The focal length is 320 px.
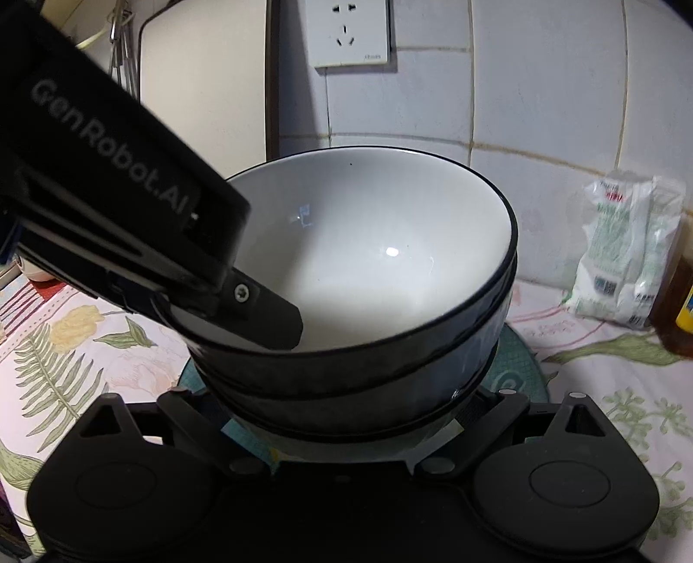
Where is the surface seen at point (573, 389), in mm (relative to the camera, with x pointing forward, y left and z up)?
(187, -171, -66)

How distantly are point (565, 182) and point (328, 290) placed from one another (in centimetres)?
25.7

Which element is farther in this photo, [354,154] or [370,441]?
[354,154]

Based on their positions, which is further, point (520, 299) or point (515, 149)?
point (520, 299)

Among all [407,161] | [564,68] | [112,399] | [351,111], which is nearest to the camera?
[112,399]

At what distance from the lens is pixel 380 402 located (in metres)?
0.07

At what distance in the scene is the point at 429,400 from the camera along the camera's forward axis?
7.8cm

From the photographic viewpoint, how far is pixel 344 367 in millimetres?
63

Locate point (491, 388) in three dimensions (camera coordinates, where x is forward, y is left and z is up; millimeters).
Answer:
(166, -86, -51)

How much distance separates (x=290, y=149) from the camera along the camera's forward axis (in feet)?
1.14

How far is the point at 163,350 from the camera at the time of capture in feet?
0.80

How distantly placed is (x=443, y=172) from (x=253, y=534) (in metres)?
0.13

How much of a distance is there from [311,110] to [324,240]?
0.24 m

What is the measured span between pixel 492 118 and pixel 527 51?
0.258ft

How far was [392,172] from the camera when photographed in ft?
0.43

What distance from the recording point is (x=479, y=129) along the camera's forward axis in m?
0.25

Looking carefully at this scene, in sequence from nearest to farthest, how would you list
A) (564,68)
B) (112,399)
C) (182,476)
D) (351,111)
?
1. (182,476)
2. (112,399)
3. (564,68)
4. (351,111)

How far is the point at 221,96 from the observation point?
29.6 centimetres

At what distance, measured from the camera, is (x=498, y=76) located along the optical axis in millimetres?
210

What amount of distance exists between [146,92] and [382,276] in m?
0.48

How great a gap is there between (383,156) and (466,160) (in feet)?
0.62

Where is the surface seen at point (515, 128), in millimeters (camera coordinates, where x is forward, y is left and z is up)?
(232, -157, 155)

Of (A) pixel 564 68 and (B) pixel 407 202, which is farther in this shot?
(A) pixel 564 68
